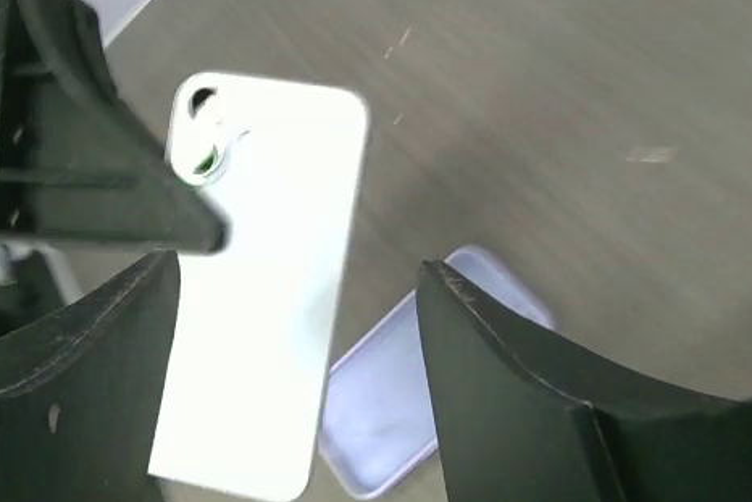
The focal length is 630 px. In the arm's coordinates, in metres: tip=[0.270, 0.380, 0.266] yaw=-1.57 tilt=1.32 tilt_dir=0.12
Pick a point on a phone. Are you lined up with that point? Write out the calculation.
Phone: at (273, 149)
Spot straight below the gripper: (495, 394)
Error right in the picture ~ -0.032 m
Error up in the picture ~ 0.064 m
Picture right, in the arm's axes = (cos(yaw), sin(yaw)) = (cos(-1.57), sin(-1.57)) = (0.001, -1.000)
Picture up, in the arm's axes = (-sin(yaw), cos(yaw)) = (1.000, 0.001)
Move = error right * picture right + error up * picture up = -0.032 * (0.001, -1.000) + 0.064 * (1.000, 0.001) = (0.064, 0.032) m
Goal = tip + move = (0.270, 0.380) + (0.064, 0.032) = (0.334, 0.412) m
Distance to move = sqrt(0.064**2 + 0.032**2) = 0.072 m
Lined up (within 0.02 m)? 0.072 >= 0.02, so no
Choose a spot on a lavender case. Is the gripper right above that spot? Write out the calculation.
Lavender case: at (376, 436)
Spot straight below the gripper: (495, 394)
Error right in the picture ~ -0.071 m
Error up in the picture ~ -0.020 m
Picture right, in the arm's axes = (cos(yaw), sin(yaw)) = (cos(-1.57), sin(-1.57)) = (0.001, -1.000)
Picture up, in the arm's axes = (-sin(yaw), cos(yaw)) = (1.000, 0.001)
Move = error right * picture right + error up * picture up = -0.071 * (0.001, -1.000) + (-0.020) * (1.000, 0.001) = (-0.020, 0.071) m
Goal = tip + move = (0.270, 0.380) + (-0.020, 0.071) = (0.250, 0.451) m
Distance to move = sqrt((-0.020)**2 + 0.071**2) = 0.074 m
Lined up (within 0.02 m)? 0.074 >= 0.02, so no
